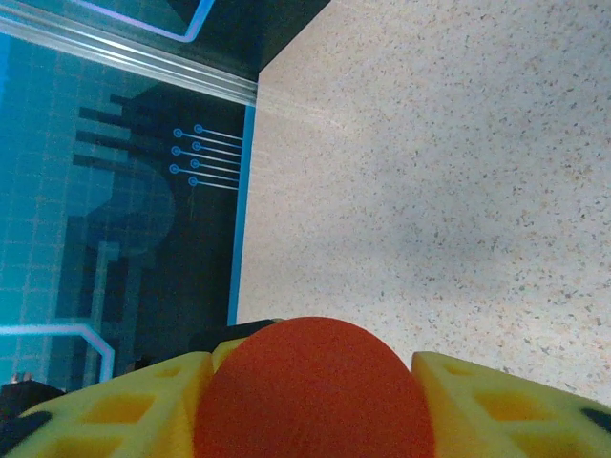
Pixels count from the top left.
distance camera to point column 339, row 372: 80 mm
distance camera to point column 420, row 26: 371 mm
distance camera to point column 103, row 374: 652 mm
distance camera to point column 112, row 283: 667 mm
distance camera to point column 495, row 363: 267 mm
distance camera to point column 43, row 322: 612 mm
